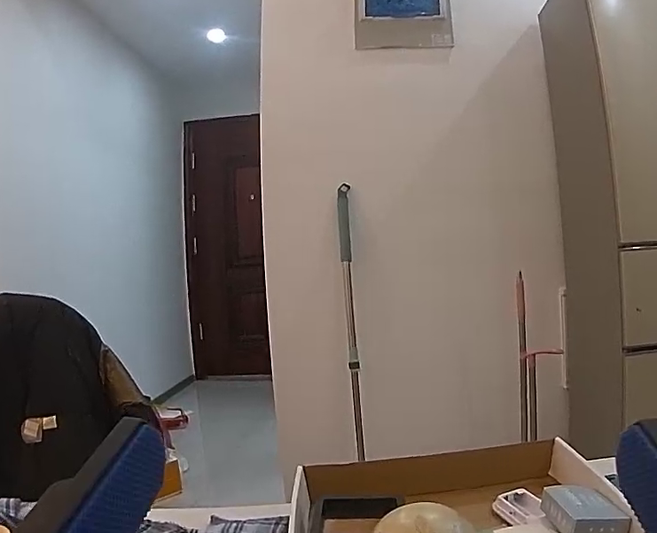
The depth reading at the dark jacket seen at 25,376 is 127 centimeters.
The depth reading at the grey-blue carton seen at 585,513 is 32 centimeters.
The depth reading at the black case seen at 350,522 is 41 centimeters.
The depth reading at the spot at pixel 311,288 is 171 centimeters.
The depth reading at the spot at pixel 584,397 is 145 centimeters.
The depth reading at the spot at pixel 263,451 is 274 centimeters.
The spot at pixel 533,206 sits 164 centimeters from the camera.
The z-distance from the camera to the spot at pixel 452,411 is 166 centimeters.
